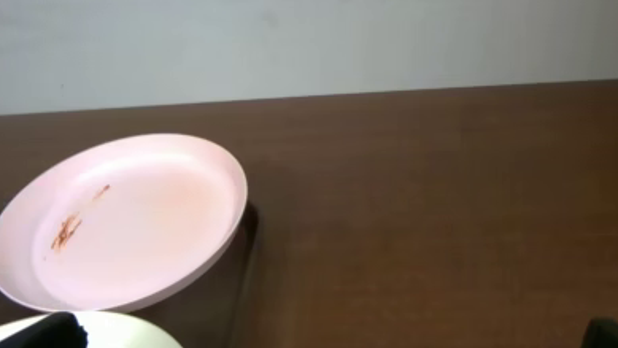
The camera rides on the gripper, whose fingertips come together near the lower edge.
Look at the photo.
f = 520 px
### how far do the fingers have to go forward to get to the plate at pixel x=116, y=228
Options: 18 centimeters | 40 centimeters | 60 centimeters | 27 centimeters
27 centimeters

### Left of the end effector or right of it, where's the plate at pixel x=116, y=228?
Options: left | right
left

